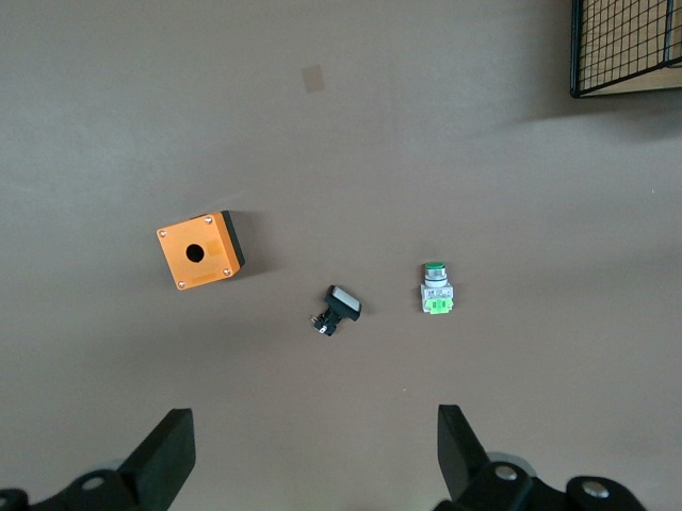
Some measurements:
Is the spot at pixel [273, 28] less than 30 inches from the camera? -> yep
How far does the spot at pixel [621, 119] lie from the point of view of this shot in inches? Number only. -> 20
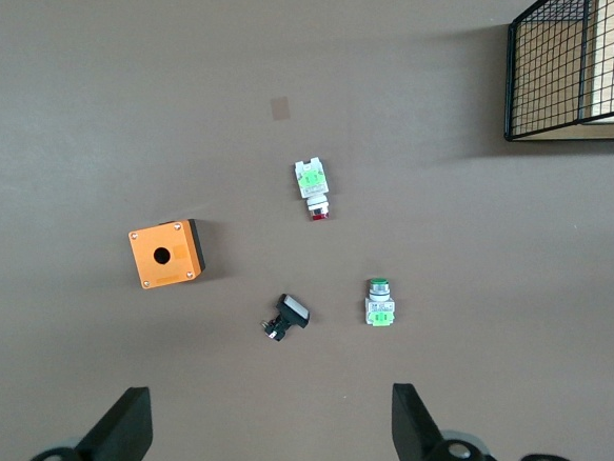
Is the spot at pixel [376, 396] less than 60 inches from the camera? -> yep
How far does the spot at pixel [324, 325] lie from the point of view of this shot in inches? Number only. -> 24
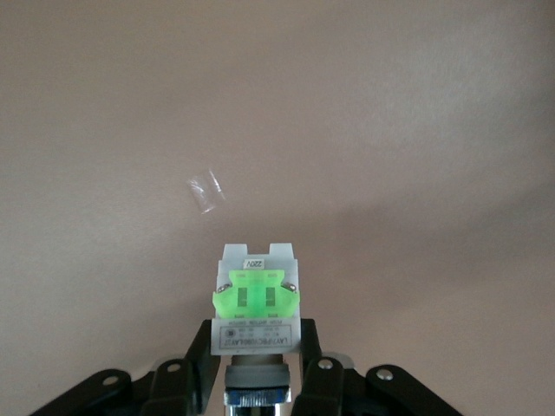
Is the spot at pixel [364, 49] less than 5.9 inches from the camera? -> nope
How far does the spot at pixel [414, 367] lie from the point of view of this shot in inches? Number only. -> 10
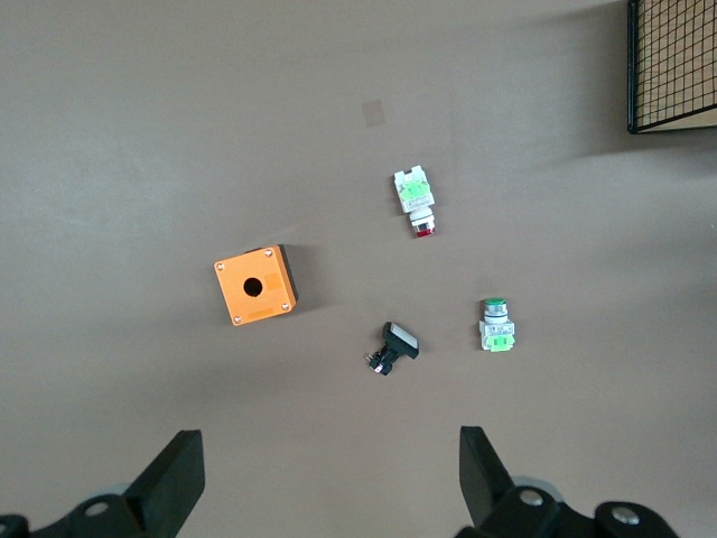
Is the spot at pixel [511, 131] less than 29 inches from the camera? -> yep
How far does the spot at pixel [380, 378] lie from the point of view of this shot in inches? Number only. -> 23
